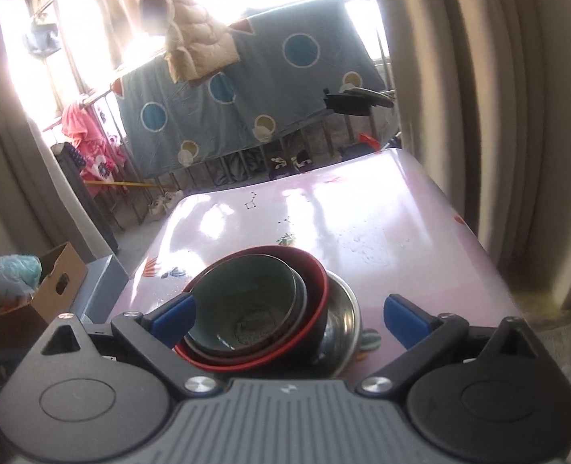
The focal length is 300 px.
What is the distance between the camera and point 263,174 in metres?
2.094

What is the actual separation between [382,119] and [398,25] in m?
1.227

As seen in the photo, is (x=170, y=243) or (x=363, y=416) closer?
(x=363, y=416)

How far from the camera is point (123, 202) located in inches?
88.65

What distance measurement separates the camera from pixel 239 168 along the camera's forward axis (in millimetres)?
2129

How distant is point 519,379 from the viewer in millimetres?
47

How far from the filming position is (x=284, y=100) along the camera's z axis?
175.0cm

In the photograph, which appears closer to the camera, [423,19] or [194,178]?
[423,19]

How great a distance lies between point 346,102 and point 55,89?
2.592 meters

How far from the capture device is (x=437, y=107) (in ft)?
2.125

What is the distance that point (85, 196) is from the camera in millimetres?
1620

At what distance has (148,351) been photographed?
68mm

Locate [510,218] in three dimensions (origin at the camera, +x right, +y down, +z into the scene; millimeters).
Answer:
(677, -40, 714)

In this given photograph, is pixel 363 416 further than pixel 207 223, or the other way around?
pixel 207 223

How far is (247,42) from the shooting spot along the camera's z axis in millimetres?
1554

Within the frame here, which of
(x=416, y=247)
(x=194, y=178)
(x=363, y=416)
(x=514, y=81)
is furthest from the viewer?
(x=194, y=178)

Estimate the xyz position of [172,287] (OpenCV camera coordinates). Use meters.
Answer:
(-0.204, 0.099, 0.507)

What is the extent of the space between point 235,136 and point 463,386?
204.5cm

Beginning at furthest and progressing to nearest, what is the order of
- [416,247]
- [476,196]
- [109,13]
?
[109,13], [476,196], [416,247]

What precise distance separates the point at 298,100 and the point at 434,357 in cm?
188.0

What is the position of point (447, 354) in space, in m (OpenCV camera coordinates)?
(0.045, 0.034, 0.069)

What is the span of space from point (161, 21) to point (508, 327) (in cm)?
151.5

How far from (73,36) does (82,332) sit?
308.3 centimetres
